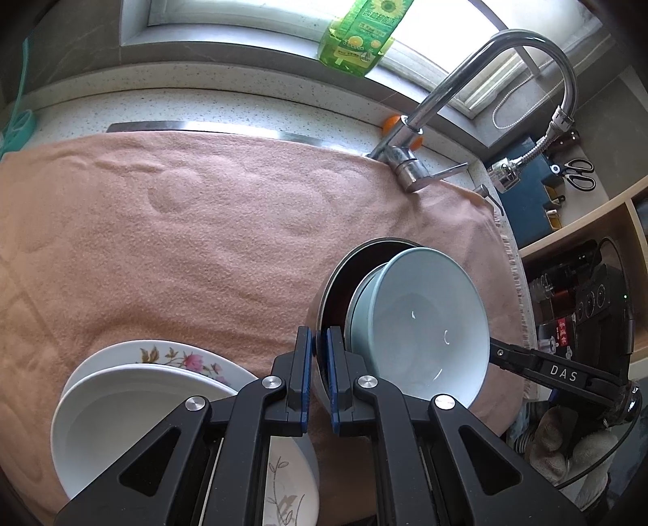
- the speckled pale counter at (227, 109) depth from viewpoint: 288 mm.
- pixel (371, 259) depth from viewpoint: 152 mm.
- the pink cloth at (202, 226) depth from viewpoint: 187 mm.
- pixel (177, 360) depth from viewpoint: 131 mm.
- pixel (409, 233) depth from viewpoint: 280 mm.
